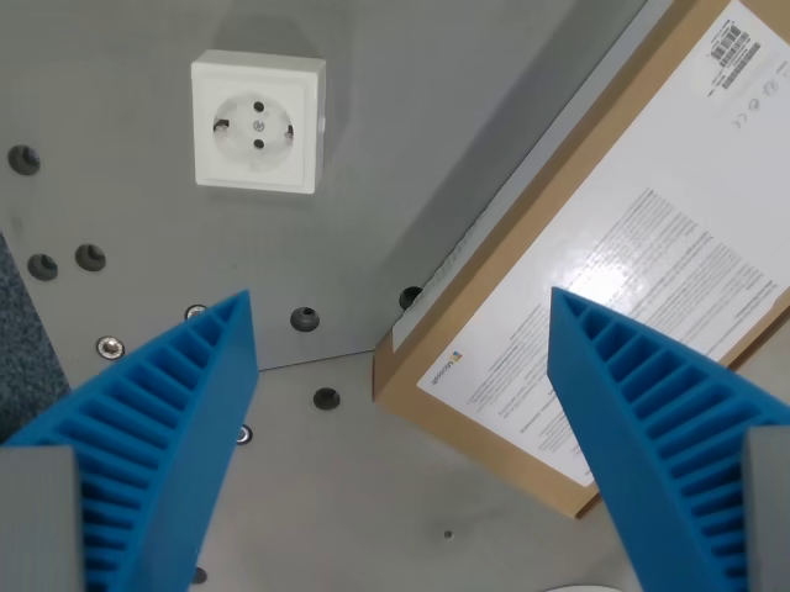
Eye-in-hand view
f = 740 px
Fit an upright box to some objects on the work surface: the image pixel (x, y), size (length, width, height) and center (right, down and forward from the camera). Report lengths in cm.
- white power socket: [259, 123], [6.4, 6.3, 4.9], [-6.9, -9.4, 39.7] cm

